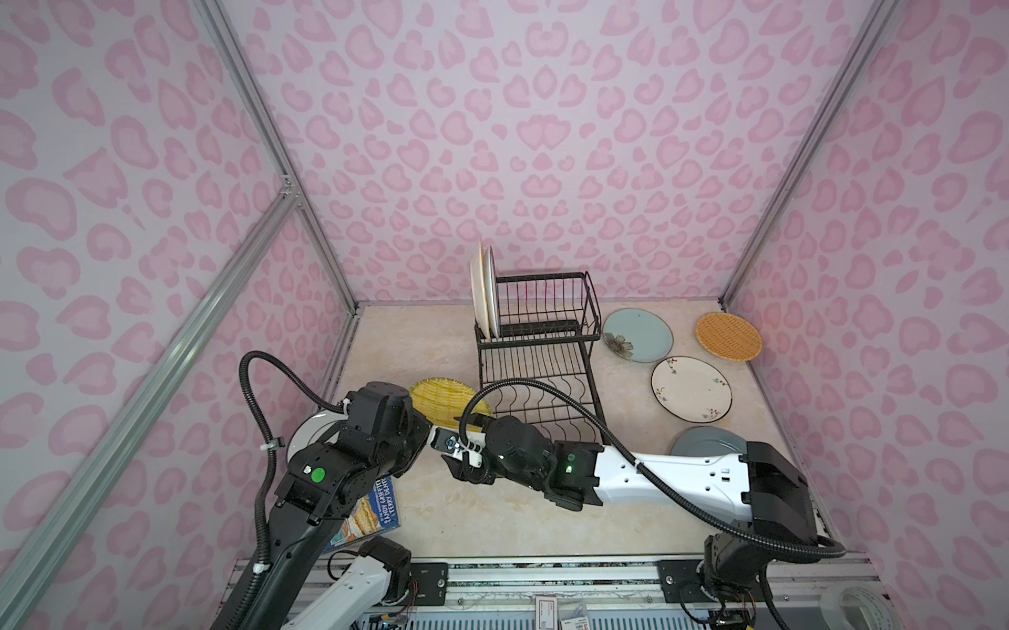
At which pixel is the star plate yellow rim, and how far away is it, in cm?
(477, 270), 72.5 cm
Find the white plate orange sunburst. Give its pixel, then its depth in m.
(494, 312), 0.927 m
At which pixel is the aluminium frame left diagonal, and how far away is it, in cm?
(132, 423), 53.6 cm
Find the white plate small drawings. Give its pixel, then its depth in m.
(688, 388), 1.024 m
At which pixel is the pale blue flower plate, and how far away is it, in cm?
(639, 335), 113.2 cm
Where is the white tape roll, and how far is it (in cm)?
(879, 617), 69.3 cm
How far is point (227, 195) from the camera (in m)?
0.761
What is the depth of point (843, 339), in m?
0.843
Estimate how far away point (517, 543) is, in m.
0.798
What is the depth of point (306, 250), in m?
1.030
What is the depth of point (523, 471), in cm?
54.7
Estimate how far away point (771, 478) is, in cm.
48.8
